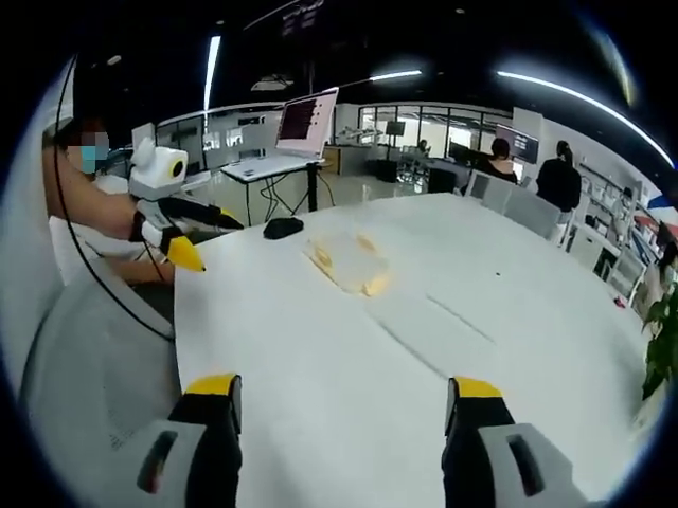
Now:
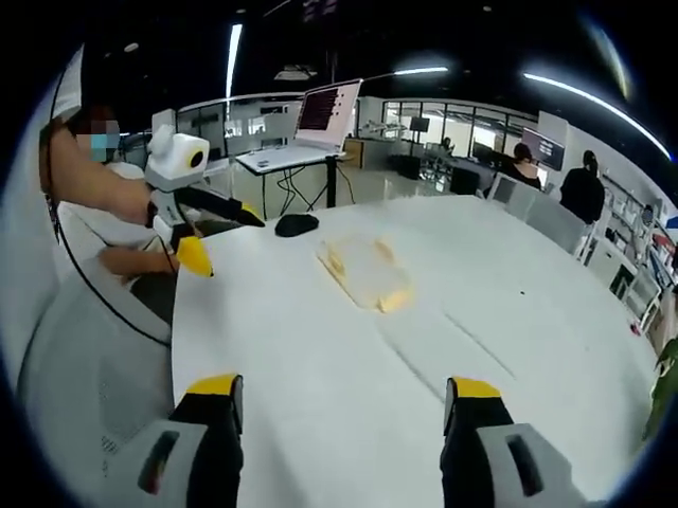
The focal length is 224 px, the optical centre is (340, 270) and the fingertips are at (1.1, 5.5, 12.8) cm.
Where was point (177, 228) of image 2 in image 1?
[166, 230]
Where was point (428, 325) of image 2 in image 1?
[412, 305]
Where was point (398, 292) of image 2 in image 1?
[382, 278]
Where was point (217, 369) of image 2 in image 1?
[214, 369]
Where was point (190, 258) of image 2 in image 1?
[181, 257]
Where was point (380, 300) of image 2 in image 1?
[365, 285]
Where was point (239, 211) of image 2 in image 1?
[219, 215]
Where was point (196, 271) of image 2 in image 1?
[189, 267]
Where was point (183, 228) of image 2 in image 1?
[172, 230]
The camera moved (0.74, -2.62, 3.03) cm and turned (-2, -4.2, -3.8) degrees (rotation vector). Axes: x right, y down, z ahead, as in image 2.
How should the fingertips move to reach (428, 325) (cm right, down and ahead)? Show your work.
Same point in image 1: (412, 305)
Lens distortion: too large to triangulate
Estimated depth ≈ 28.5 cm
Right of the camera ≈ 12.1 cm
Down from the camera ≈ 7.5 cm
From the fingertips = (right, down, depth) - fingertips = (12.1, 7.5, 28.5) - (1.1, 5.5, 12.8) = (11.0, 2.0, 15.7) cm
Between the fingers? no
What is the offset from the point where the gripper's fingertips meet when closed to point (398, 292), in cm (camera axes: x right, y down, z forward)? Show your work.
Same point in image 1: (382, 278)
Lens distortion: small
With the camera's turn undone = (382, 278) rotated by (2, 4.2, 3.8) degrees = (399, 274)
Parallax in y = 274 - 292 = -18 px
Pixels from centre = 274 - 270 = 4 px
Depth = (focal length · move down - pixels from centre · move ahead) / parallax = (224 · (-2.62) - 4 · 3.03) / (-18) = (-586.88 - 12.12) / (-18) = -599 / (-18) = 33.3 cm
Right of the camera ≈ 8.9 cm
Down from the camera ≈ 3.3 cm
From the fingertips = (right, down, depth) - fingertips = (8.9, 3.3, 33.3) - (1.1, 5.5, 12.8) = (7.8, -2.2, 20.5) cm
Between the fingers? no
